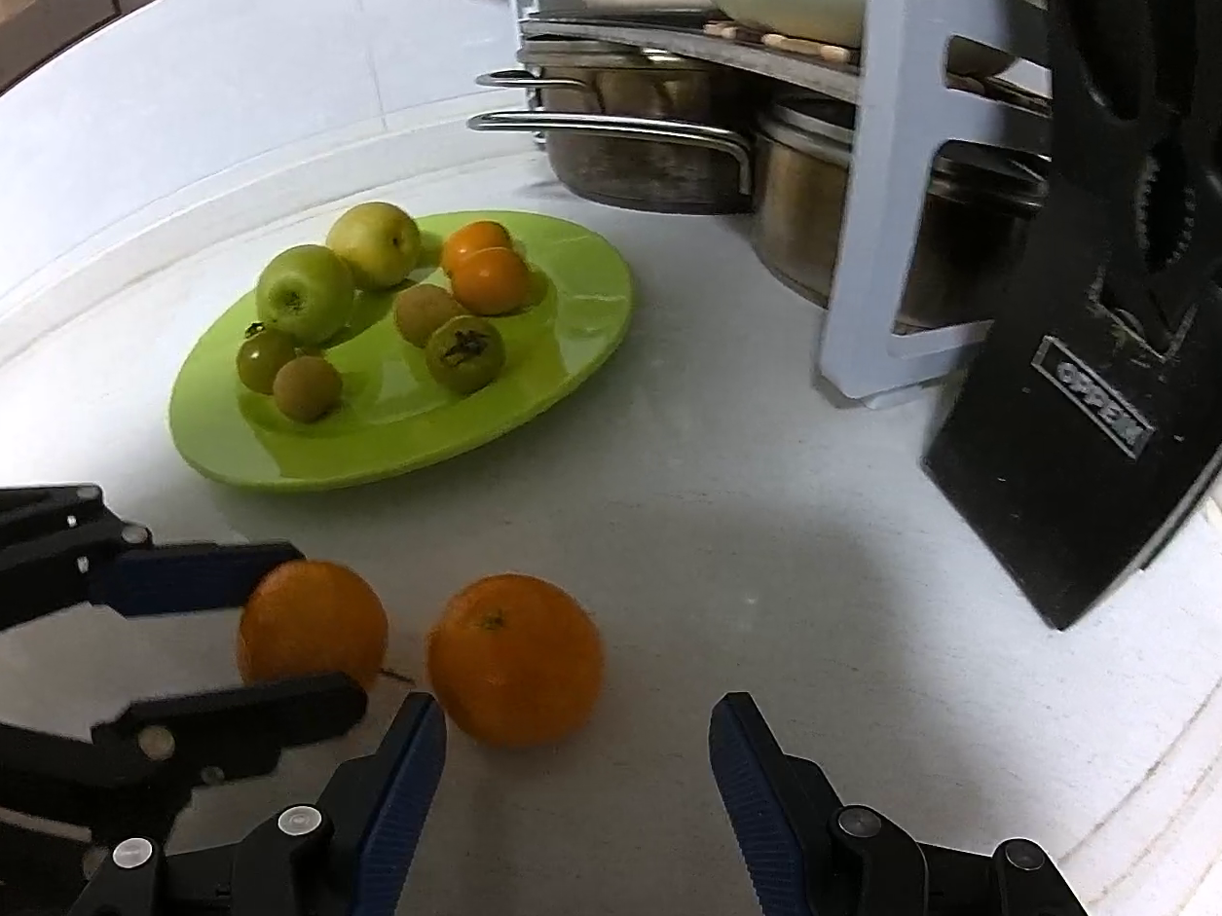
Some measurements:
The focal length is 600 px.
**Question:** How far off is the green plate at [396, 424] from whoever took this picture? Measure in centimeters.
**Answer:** The depth is 20.8 cm.

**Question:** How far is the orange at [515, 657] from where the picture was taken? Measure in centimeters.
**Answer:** Depth: 12.3 cm.

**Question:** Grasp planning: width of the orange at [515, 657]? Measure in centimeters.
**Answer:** Probably around 3.9 cm.

